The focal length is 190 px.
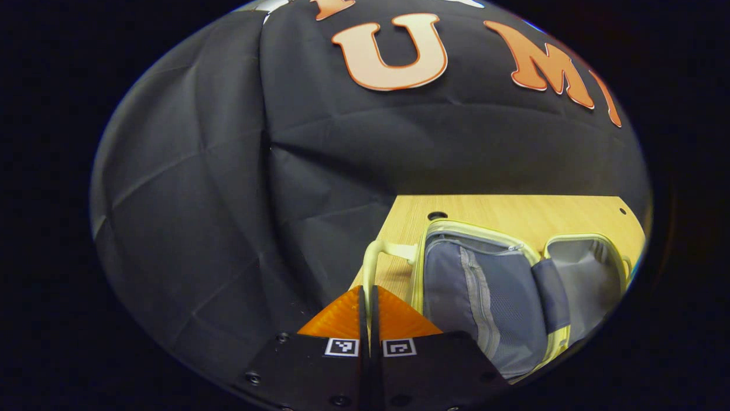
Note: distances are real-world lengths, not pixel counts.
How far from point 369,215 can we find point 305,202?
227 millimetres

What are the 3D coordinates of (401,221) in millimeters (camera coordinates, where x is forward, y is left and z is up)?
(481, -96, -48)

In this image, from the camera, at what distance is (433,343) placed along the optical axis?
0.056 meters

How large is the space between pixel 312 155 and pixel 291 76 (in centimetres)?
33.1

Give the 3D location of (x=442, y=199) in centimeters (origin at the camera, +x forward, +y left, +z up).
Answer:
(55.8, -24.7, 2.3)

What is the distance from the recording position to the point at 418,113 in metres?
0.441

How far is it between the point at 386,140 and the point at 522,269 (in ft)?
1.625

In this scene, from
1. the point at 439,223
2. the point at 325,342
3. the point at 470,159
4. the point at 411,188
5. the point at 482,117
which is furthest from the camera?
the point at 411,188

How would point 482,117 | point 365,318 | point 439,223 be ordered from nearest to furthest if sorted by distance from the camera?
point 365,318 → point 439,223 → point 482,117

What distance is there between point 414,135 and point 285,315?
848 millimetres

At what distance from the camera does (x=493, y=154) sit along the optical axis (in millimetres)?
443

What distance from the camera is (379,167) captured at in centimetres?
57.6

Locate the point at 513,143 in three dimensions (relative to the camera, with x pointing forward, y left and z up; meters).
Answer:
(0.396, -0.436, 0.210)

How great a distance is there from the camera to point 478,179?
1.674ft

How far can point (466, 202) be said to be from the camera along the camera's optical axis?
1.682 ft

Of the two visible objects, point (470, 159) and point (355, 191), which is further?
point (355, 191)

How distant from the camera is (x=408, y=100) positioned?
42.6 cm

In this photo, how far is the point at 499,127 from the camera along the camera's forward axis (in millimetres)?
385

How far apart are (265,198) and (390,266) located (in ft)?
1.572

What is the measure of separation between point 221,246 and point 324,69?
0.663m

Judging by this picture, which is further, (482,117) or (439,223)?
(482,117)

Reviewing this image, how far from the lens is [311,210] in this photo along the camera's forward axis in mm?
644

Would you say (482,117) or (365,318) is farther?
(482,117)
